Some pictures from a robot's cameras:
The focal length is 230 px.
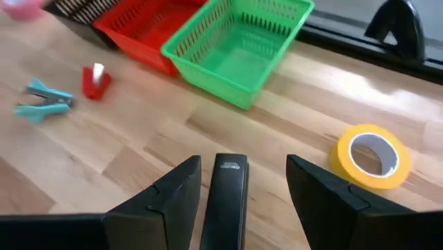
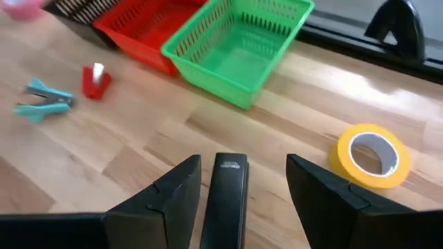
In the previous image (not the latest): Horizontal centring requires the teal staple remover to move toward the right.
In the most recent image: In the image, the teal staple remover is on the left.
